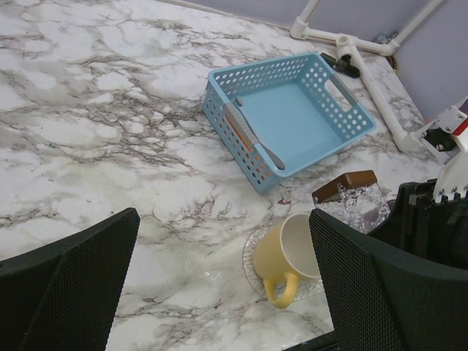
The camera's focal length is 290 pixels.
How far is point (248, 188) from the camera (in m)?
0.481
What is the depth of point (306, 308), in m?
0.421
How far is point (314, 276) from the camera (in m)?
0.329
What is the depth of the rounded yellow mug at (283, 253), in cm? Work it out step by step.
Physical span ≈ 8.6 cm
Edges: (278, 225), (292, 300)
Apparent span = √((292 - 278)² + (300 - 225)²) = 76 px
Distance = focal length × physical span / apparent span = 290 × 8.6 / 76 = 32.8 cm
